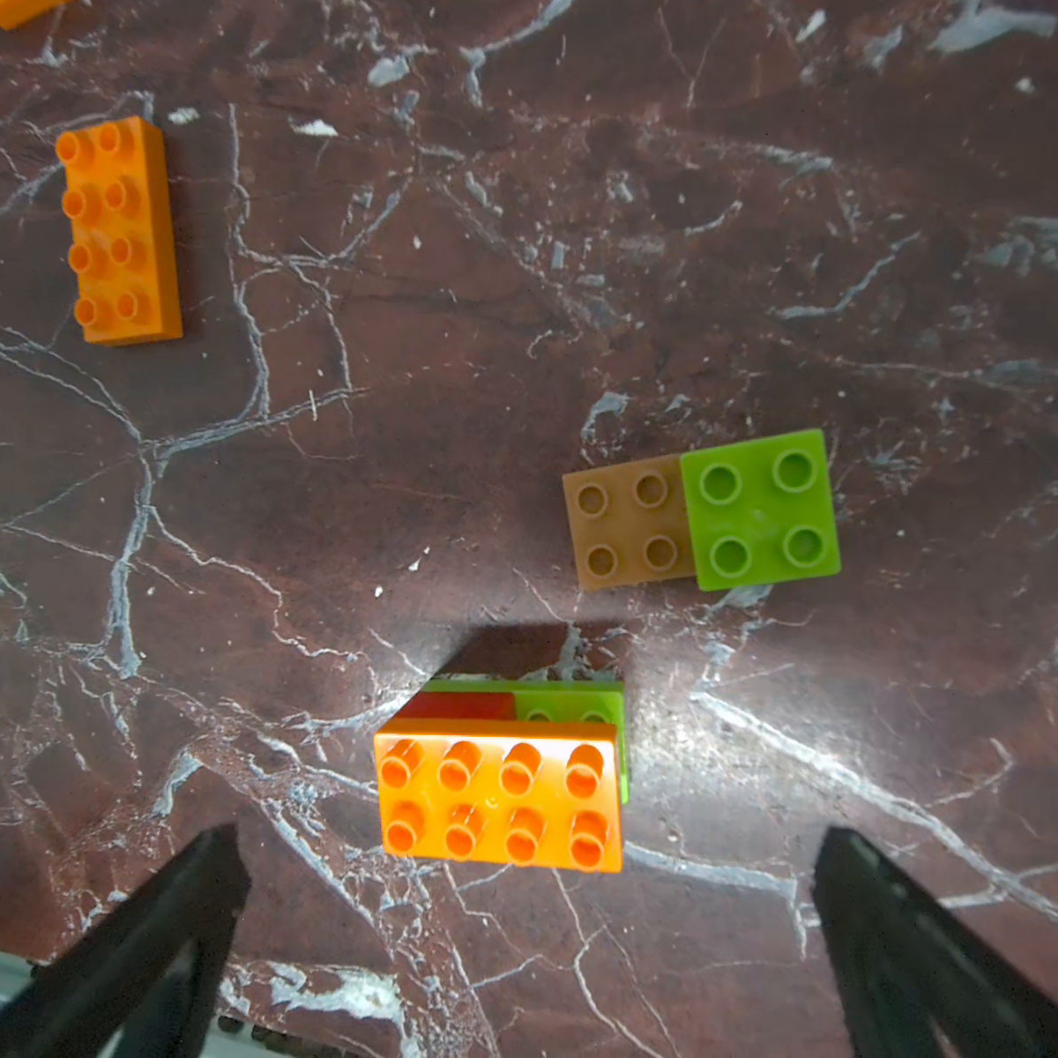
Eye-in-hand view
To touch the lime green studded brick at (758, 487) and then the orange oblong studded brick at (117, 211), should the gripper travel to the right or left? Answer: left
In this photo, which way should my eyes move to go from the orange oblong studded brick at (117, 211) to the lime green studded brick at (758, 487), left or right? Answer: right
